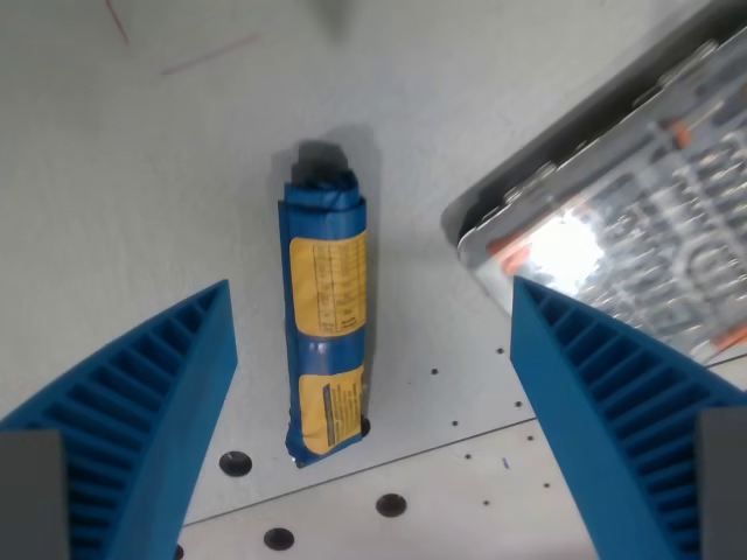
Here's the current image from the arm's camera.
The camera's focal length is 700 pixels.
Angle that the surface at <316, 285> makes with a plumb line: 74°
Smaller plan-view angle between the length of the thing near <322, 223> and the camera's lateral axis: 89°
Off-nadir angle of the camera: 26°
